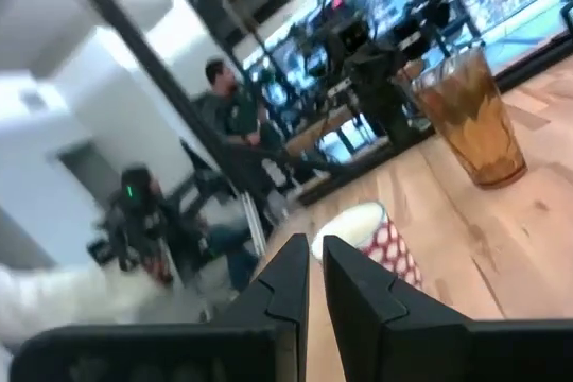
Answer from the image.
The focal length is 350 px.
How far laterally do the gripper fingers have to travel to be aligned with the tall amber translucent tumbler near <455, 91>? 169 millimetres right.
From the wrist camera view, how far is the mug near <375, 239> from the fingertips? 203 millimetres.
Would the gripper still be short of the tall amber translucent tumbler near <455, 91> after advancing 100 millimetres in the direction it points? (yes/no) Yes.
Need the vertical delta between the gripper's pointing axis and the tall amber translucent tumbler near <455, 91> in tool coordinates. 24 millimetres up.
